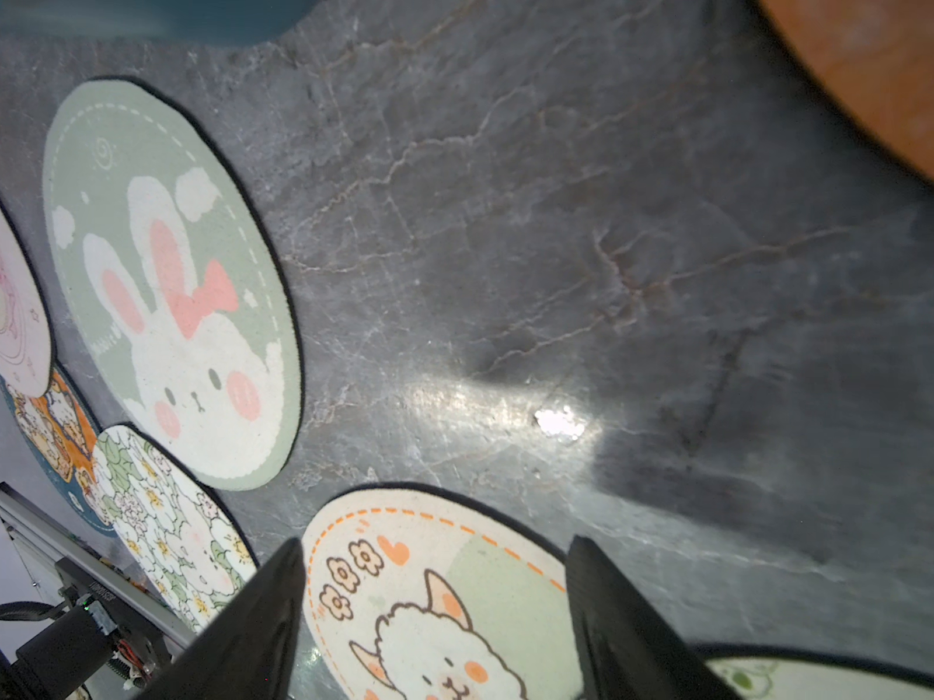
What is the fingertip distance to the alpaca coaster near (417,605)?
(A) 7.9 cm
(B) 3.6 cm

A

